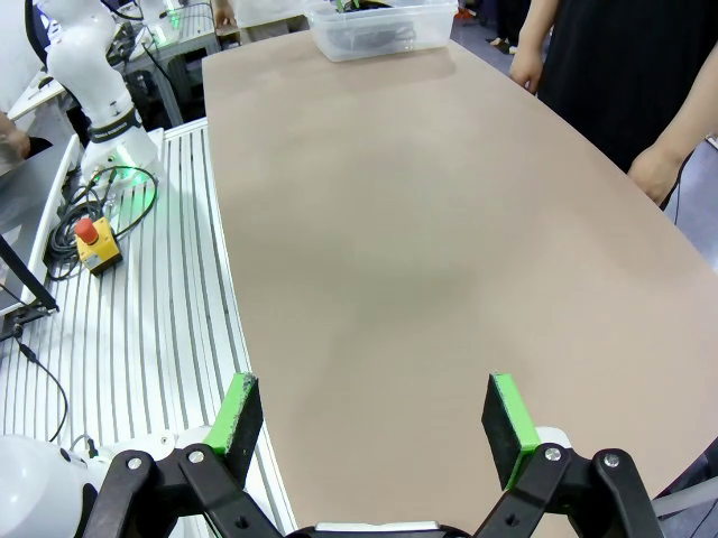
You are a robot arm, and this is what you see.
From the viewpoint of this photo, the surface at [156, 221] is 74cm away.
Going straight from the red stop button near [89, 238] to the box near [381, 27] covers 71cm.
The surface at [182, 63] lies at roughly 199cm from the camera.
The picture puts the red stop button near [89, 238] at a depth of 62cm.
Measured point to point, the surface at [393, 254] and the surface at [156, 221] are 54cm apart.
